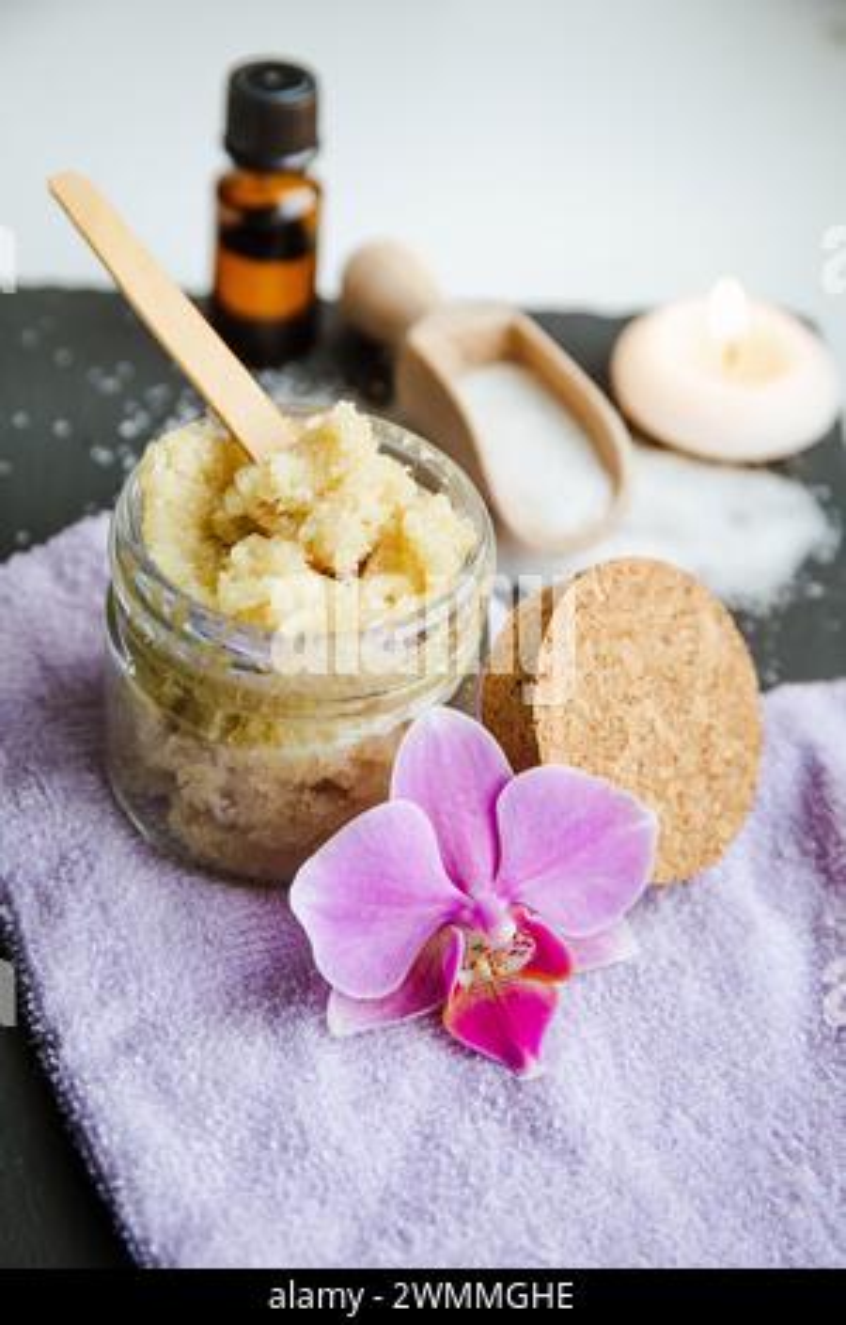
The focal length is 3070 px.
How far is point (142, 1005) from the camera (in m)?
0.529
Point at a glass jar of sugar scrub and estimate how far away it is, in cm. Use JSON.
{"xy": [283, 632], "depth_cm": 51.1}
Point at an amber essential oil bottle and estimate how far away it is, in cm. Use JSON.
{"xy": [269, 215], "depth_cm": 67.7}
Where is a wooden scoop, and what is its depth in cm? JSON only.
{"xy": [461, 350], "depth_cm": 67.5}
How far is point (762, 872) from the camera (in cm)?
56.8
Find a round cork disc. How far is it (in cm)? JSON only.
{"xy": [635, 700], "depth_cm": 55.3}
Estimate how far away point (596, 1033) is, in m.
0.537
